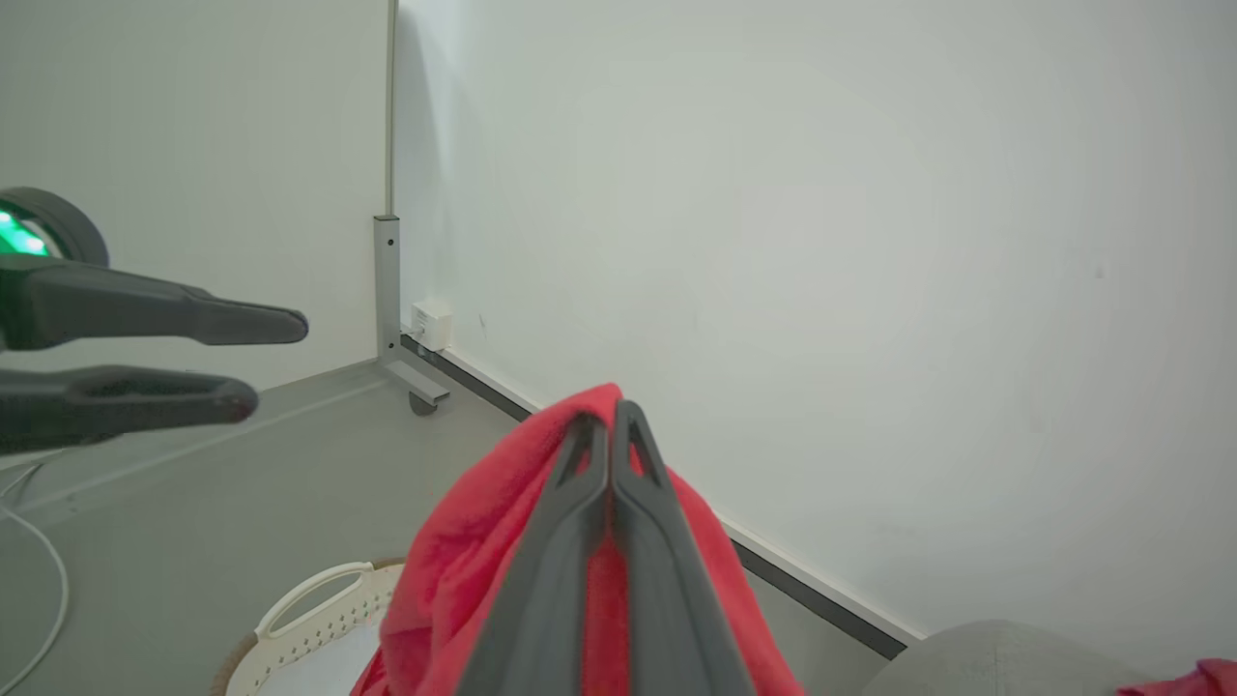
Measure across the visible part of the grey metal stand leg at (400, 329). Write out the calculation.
True size ≈ 34.7 cm
Edges: (374, 240), (425, 415)
Size in the image = √((425 − 374)² + (415 − 240)²) = 182 px
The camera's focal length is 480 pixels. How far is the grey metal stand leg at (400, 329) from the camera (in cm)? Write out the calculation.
Depth = focal length × true size ÷ size in the image = 480 × 34.7 ÷ 182 = 91.5 cm
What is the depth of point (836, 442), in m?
0.665
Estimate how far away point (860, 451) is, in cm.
65.0
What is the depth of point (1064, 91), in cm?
42.7
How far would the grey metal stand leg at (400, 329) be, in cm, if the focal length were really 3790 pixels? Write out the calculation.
Depth = focal length × true size ÷ size in the image = 3790 × 34.7 ÷ 182 = 722.6 cm
